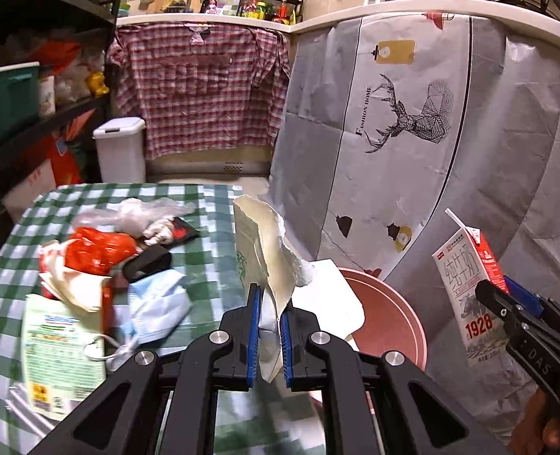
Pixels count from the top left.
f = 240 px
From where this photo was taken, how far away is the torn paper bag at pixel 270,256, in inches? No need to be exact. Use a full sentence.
In camera coordinates, the torn paper bag at pixel 270,256 has a depth of 5 inches.
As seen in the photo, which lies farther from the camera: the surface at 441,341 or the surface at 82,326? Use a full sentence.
In this photo, of the surface at 441,341 and the surface at 82,326, the more distant one is the surface at 441,341.
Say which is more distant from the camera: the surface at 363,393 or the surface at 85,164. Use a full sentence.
Between the surface at 363,393 and the surface at 85,164, the one lying at greater depth is the surface at 85,164.
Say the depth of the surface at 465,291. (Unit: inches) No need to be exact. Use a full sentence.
As far as I can tell, the surface at 465,291 is 6 inches from the camera.
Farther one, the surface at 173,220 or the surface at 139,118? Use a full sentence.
Of the surface at 173,220 and the surface at 139,118, the more remote from the camera is the surface at 139,118.
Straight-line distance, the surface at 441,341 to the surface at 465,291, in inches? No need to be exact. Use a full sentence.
In the real scene, the surface at 441,341 and the surface at 465,291 are separated by 11 inches, point to point.
